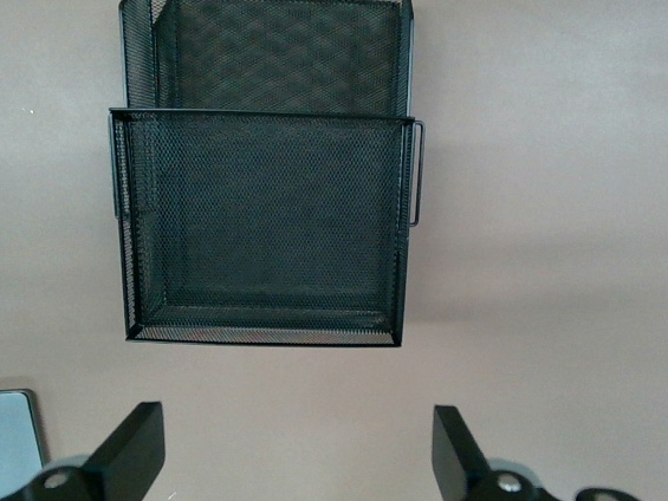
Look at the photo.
- Estimate, in the real 3D scene, the distance from the point at (377,386) to the point at (520,412).
a) 18.9 cm
b) 9.5 cm
- a) 18.9 cm
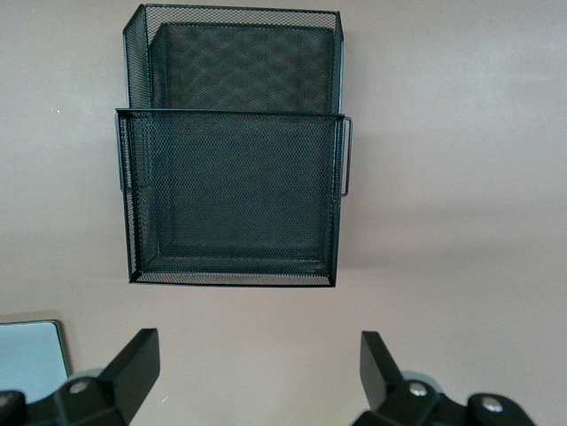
- Estimate, in the real 3D scene, the distance from the point at (293,347) to the point at (528,18).
a) 17.8 cm
b) 9.6 cm
c) 61.9 cm
d) 33.2 cm
- c) 61.9 cm
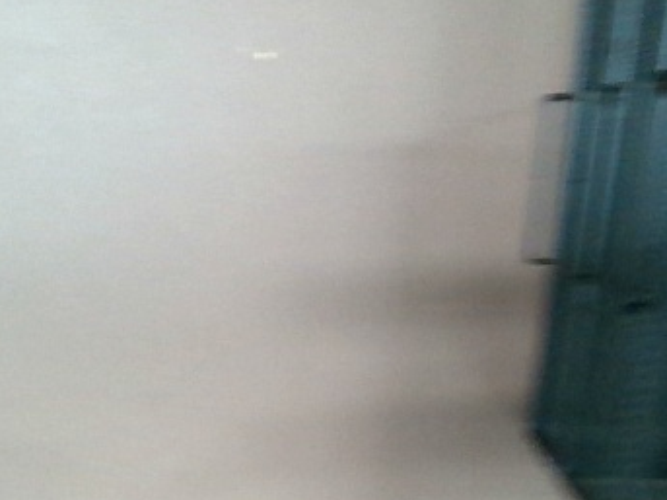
- Estimate, in the real 3D scene, the distance from the point at (51,302) to the point at (438,481).
a) 24.2 cm
b) 12.2 cm
c) 6.1 cm
- a) 24.2 cm
